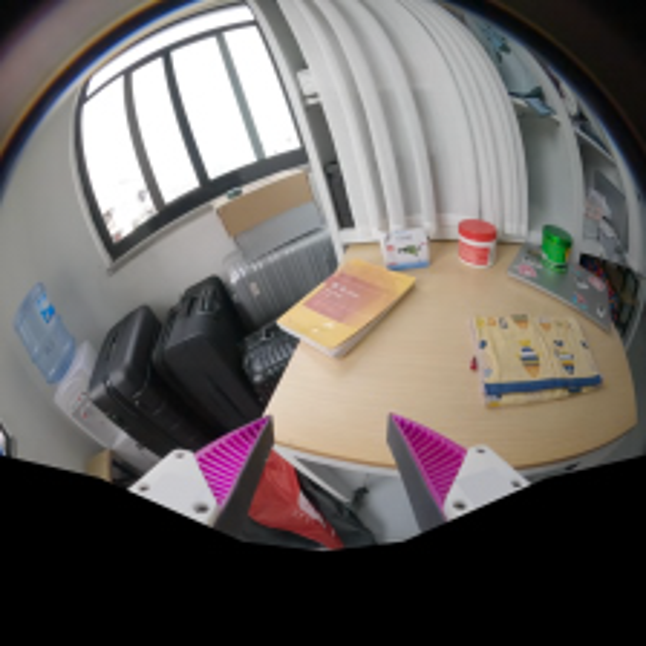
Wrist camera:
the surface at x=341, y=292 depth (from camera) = 19.6 inches
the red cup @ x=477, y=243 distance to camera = 17.7 inches
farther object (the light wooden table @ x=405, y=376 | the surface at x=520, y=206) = The surface at x=520, y=206
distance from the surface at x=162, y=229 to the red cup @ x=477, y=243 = 42.5 inches
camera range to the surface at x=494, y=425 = 9.5 inches
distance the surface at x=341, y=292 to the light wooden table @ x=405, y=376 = 8.7 inches
